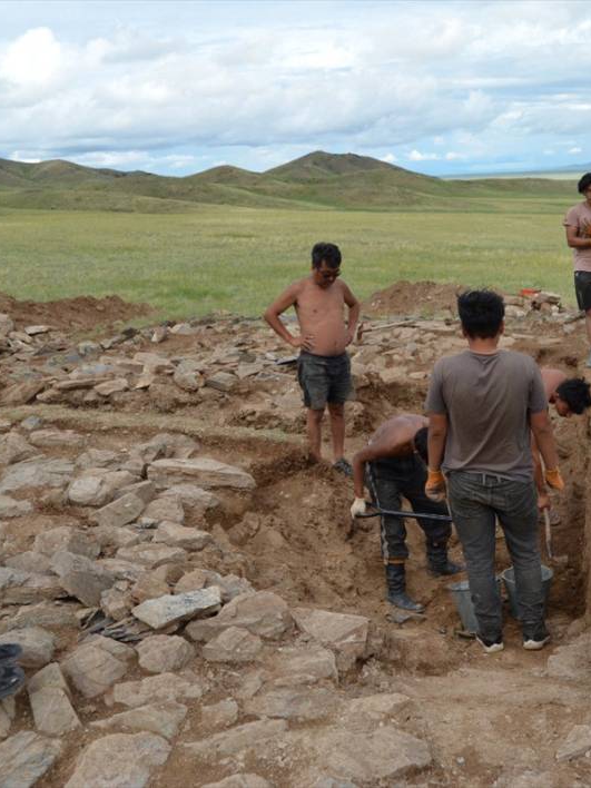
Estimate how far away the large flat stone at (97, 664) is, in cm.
444.1
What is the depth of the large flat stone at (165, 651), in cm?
461.7
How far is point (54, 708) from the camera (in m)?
4.078
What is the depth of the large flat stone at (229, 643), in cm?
473.4
